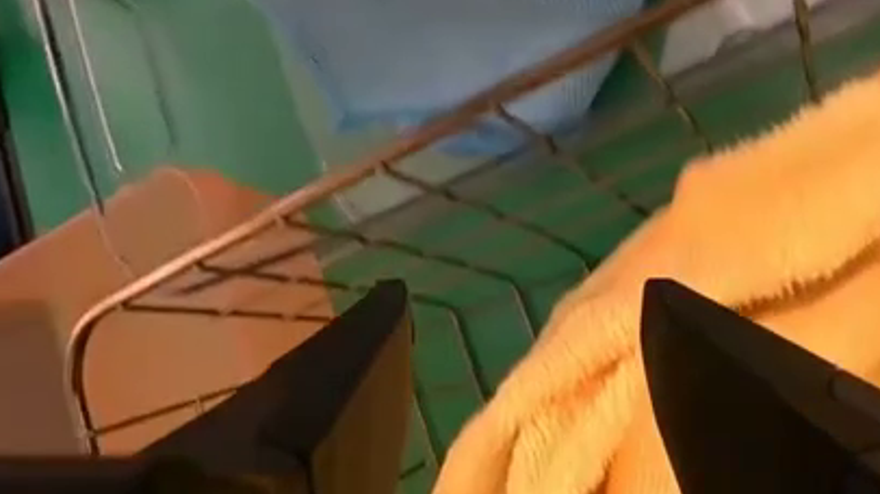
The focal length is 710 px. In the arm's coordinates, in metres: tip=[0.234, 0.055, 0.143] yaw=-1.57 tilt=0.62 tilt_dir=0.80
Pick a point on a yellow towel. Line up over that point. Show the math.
Yellow towel: pixel (852, 271)
Going straight down, the gripper lands at: (686, 278)
Gap right in the picture: about 0.047 m
Gap up in the picture: about 0.006 m
Picture right, in the arm's axes = (cos(yaw), sin(yaw)) = (cos(-1.57), sin(-1.57)) = (0.001, -1.000)
Picture up, in the arm's axes = (-sin(yaw), cos(yaw)) = (1.000, 0.001)
Move = gap right * picture right + gap up * picture up = 0.047 * (0.001, -1.000) + 0.006 * (1.000, 0.001) = (0.006, -0.047) m
New position = tip + move = (0.234, 0.055) + (0.006, -0.047) = (0.240, 0.008) m
Distance to move = sqrt(0.006^2 + (-0.047)^2) = 0.047 m
Lined up before moving (within 0.02 m)? 0.047 >= 0.02, so no
